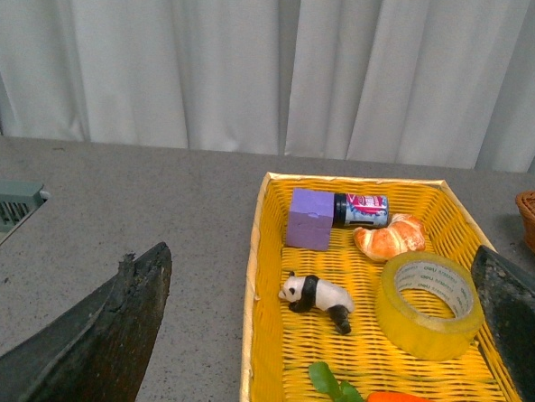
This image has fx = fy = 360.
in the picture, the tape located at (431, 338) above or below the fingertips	below
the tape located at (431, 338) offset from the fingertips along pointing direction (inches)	6.0
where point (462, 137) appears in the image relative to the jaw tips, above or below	above
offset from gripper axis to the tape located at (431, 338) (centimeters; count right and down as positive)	[+13.3, +23.4]
